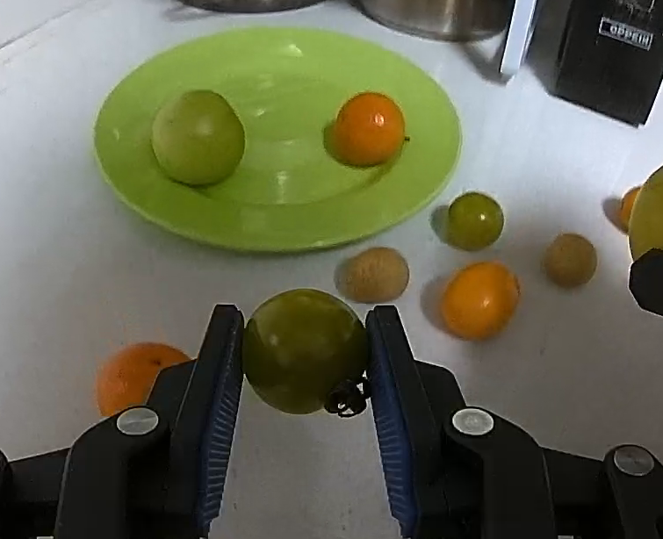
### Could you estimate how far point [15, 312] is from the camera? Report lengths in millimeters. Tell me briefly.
Point [15, 312] has a depth from the camera of 230 millimeters.

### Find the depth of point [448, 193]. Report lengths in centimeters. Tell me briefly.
Point [448, 193] is at a depth of 30.4 centimeters.

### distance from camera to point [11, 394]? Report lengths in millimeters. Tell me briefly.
Point [11, 394] sits 204 millimeters from the camera.

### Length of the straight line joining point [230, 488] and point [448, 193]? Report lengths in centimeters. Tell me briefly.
Point [448, 193] lies at a distance from point [230, 488] of about 19.9 centimeters.

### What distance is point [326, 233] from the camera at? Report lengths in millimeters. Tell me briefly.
Point [326, 233] appears at a camera distance of 255 millimeters.

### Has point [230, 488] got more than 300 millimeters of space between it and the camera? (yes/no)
no

